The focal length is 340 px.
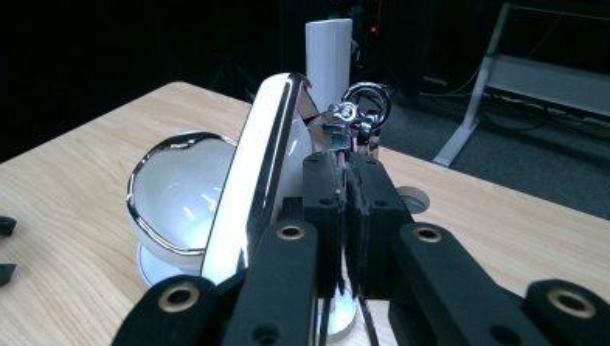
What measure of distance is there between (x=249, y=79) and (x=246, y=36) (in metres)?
0.199

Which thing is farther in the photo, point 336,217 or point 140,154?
point 140,154

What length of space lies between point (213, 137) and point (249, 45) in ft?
4.687

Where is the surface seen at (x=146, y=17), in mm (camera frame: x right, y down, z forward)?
(-580, -570, 1235)

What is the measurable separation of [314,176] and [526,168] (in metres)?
1.637

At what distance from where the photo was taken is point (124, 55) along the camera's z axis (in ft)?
4.030

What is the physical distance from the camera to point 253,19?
1.585m

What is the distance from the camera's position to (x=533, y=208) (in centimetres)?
39.9

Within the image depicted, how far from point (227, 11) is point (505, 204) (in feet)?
4.626

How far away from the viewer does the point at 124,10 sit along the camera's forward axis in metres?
1.161

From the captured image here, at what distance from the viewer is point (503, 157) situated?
4.875ft

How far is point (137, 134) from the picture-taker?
56.4 cm

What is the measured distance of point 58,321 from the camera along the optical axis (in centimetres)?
32.2

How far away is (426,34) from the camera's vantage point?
4.638ft

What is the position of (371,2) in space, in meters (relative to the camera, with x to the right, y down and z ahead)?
(0.358, -0.913, 1.779)

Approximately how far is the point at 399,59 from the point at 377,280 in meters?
1.789

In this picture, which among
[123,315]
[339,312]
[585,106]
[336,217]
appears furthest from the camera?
[585,106]

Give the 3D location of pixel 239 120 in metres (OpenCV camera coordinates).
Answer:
(-0.112, -0.091, 0.585)

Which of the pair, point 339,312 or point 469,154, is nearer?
point 339,312

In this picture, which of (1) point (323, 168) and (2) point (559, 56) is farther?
(2) point (559, 56)

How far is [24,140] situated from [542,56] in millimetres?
2016

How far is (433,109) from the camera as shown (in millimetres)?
1807

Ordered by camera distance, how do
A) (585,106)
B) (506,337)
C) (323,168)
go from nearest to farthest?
1. (506,337)
2. (323,168)
3. (585,106)
